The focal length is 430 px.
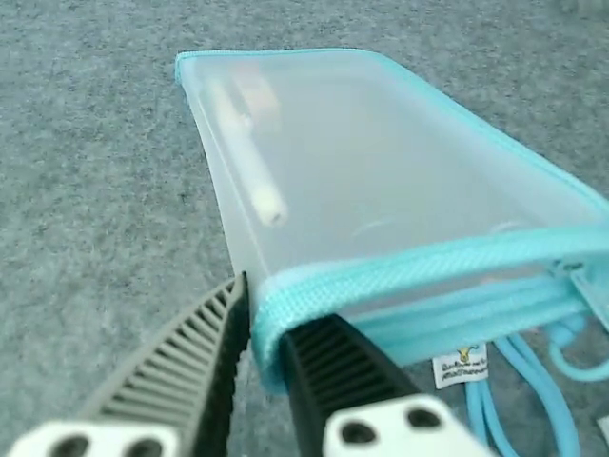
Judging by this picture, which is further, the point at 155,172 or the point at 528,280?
the point at 155,172

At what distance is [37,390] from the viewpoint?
0.162 m

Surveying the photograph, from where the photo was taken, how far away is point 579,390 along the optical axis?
6.84 inches

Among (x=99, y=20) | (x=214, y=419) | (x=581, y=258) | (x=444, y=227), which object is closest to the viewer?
(x=214, y=419)

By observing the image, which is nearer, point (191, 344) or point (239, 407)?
point (191, 344)

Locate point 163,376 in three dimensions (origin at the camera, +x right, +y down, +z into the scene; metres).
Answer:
(-0.027, 0.030, 0.087)

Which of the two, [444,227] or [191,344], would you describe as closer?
[191,344]

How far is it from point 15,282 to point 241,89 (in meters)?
0.139

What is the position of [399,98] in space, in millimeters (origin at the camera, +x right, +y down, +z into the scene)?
(56, -70, 238)

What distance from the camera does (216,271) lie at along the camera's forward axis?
194 mm

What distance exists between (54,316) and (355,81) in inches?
7.48

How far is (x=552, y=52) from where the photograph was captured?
325 millimetres

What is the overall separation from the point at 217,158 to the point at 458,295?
0.119 meters

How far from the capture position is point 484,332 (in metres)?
0.127

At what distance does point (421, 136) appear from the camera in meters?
0.215

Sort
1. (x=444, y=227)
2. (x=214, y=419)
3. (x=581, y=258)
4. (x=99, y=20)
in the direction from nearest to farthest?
1. (x=214, y=419)
2. (x=581, y=258)
3. (x=444, y=227)
4. (x=99, y=20)

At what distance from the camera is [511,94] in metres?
0.301

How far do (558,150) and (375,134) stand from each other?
0.144 m

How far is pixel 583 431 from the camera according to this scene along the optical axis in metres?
0.166

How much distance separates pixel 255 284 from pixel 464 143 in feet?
0.446

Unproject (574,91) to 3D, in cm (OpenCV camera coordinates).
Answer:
(19.5, -9.5, 30.4)

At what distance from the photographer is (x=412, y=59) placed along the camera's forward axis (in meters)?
0.307

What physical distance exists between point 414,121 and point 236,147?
9.4cm
